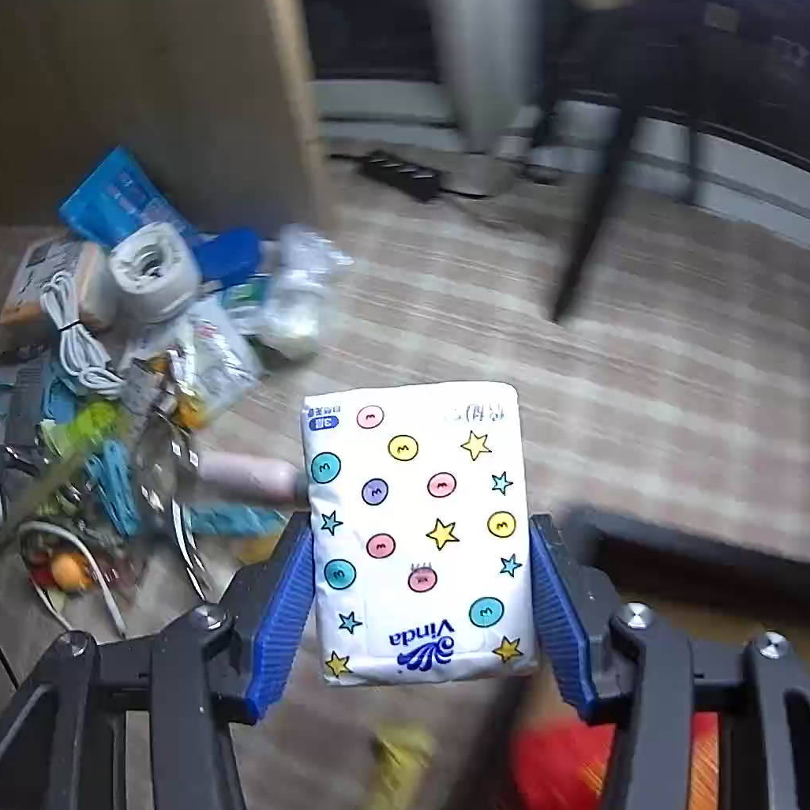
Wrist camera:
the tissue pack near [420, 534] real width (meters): 0.050
